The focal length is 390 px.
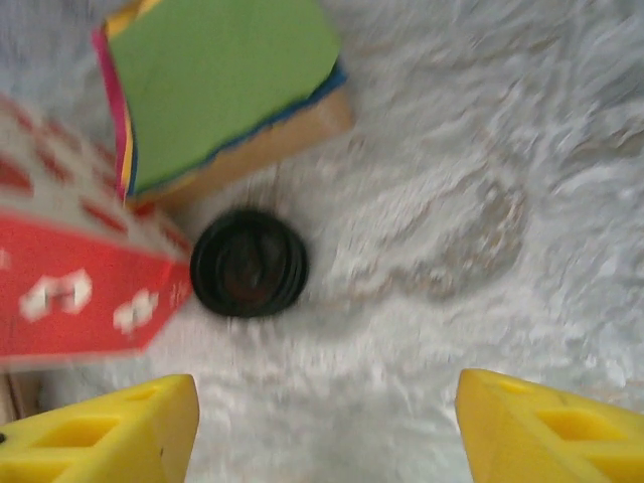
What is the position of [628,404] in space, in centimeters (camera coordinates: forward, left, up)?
(24.7, -19.3, -10.3)

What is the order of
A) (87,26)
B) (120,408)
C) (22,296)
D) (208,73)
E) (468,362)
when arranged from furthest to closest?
(87,26), (208,73), (468,362), (22,296), (120,408)

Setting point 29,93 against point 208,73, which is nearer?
point 208,73

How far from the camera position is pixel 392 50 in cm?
35.2

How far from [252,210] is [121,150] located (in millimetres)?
155

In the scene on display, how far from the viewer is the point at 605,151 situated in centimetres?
28.0

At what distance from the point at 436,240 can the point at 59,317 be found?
27.3 centimetres

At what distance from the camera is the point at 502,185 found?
0.978 ft

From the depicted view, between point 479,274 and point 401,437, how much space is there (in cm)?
13.2

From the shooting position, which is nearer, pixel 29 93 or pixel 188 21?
pixel 188 21

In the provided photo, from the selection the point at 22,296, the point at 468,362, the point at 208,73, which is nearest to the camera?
the point at 22,296

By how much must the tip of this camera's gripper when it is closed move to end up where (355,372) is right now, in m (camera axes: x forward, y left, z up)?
(0.211, -0.024, -0.066)

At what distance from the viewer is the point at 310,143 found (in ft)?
1.147

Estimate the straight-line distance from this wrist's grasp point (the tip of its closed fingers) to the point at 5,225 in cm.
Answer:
19.9

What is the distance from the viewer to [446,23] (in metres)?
0.340

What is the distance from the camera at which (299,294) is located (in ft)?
1.029

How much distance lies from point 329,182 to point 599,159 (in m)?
0.204

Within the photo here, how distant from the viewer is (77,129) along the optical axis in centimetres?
46.3

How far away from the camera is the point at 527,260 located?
0.282 meters

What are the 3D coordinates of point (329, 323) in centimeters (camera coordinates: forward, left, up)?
(31.9, -0.5, -6.6)

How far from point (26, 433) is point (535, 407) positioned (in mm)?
89

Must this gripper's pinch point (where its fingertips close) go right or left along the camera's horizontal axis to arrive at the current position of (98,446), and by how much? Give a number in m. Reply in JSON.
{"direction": "left", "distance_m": 0.036}

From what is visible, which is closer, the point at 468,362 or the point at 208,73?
the point at 468,362

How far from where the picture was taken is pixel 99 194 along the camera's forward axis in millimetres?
300

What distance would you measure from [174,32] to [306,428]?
14.68 inches

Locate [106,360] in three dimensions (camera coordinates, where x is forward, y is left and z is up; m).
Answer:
(0.382, 0.213, -0.116)

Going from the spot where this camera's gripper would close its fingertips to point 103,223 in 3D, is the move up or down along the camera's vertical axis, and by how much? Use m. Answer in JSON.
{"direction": "up", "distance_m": 0.048}
